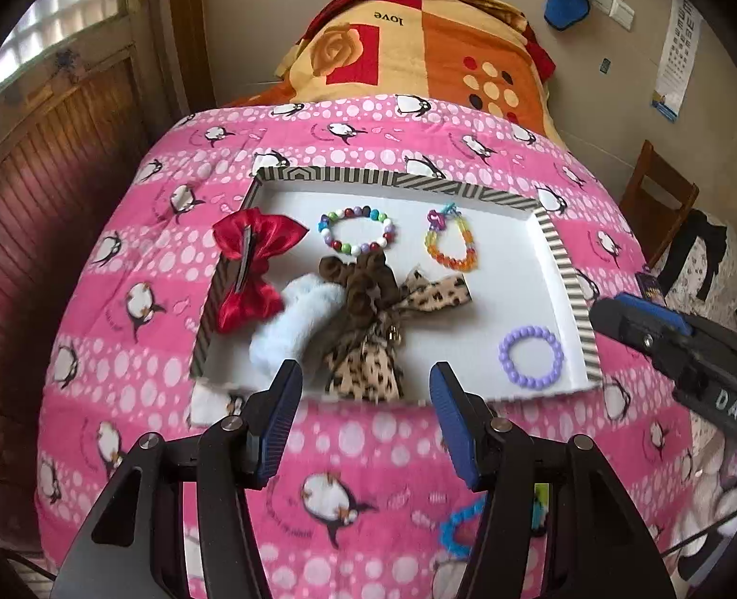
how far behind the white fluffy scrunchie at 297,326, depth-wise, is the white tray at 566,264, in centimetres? 7.5
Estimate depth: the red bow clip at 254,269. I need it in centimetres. 20.1
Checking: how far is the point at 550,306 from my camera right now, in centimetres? 26.7
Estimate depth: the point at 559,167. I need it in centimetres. 37.9
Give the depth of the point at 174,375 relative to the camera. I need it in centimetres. 19.5
